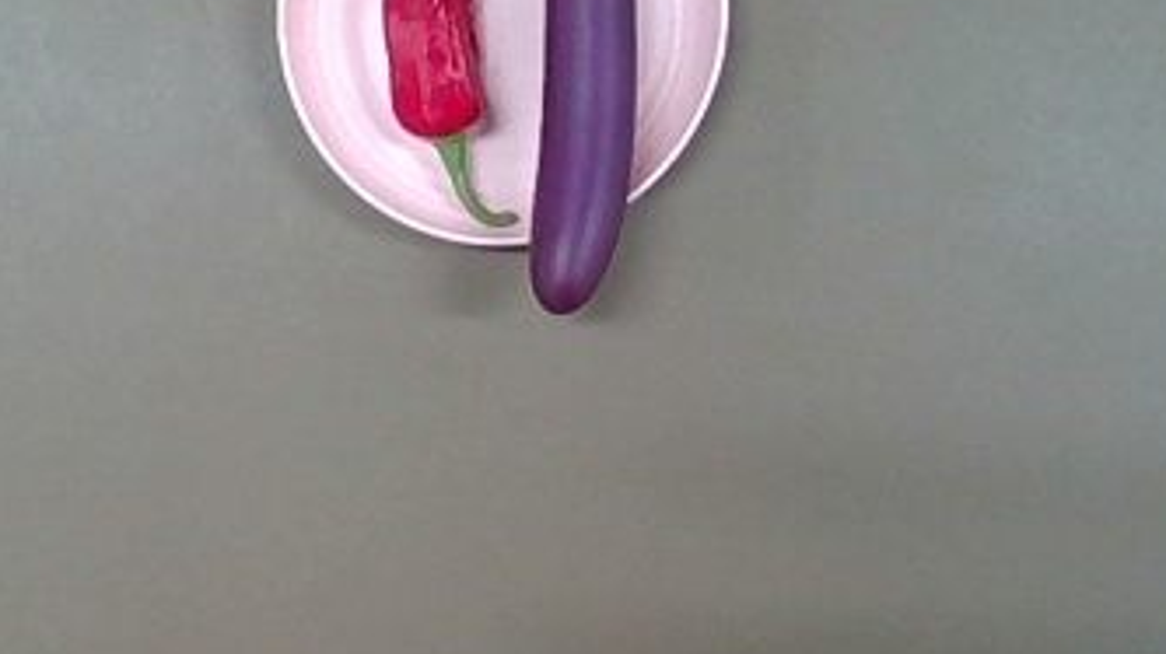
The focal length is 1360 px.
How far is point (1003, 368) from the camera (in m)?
0.641
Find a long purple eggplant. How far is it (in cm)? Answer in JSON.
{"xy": [590, 117], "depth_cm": 56.9}
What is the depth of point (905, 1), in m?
0.613
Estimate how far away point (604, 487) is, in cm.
65.9
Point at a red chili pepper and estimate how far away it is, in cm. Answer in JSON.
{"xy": [432, 47], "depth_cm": 58.5}
